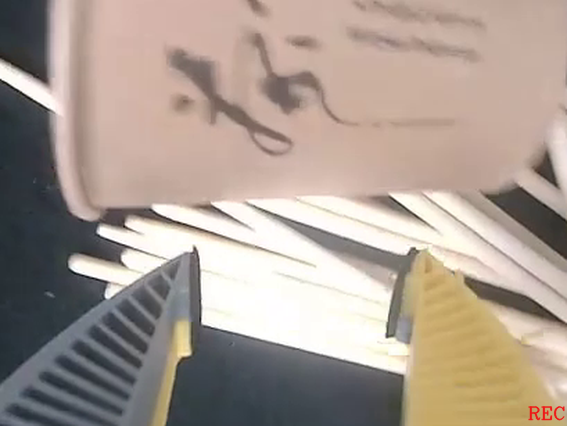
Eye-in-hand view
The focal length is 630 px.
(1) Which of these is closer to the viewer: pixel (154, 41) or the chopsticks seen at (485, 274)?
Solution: pixel (154, 41)
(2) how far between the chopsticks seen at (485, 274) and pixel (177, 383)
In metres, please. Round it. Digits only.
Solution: 0.10
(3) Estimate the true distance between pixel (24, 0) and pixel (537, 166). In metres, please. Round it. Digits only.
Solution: 0.15
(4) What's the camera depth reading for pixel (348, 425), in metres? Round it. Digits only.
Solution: 0.22
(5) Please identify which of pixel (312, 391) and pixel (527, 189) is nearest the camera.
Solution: pixel (527, 189)
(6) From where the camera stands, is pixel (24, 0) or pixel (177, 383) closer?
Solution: pixel (24, 0)
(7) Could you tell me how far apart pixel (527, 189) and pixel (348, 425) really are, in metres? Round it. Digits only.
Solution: 0.10
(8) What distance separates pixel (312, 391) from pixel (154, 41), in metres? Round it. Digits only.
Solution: 0.15
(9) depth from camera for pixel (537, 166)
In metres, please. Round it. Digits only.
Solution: 0.18
